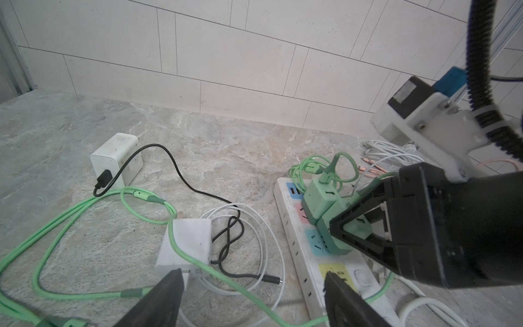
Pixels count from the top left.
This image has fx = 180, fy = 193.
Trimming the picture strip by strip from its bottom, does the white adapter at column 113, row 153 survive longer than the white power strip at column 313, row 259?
yes
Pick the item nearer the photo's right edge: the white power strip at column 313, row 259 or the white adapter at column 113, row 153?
the white power strip
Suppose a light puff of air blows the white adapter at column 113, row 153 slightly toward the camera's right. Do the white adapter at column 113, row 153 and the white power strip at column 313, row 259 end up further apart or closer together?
closer together
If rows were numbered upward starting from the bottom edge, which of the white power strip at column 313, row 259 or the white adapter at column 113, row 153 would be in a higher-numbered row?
the white adapter
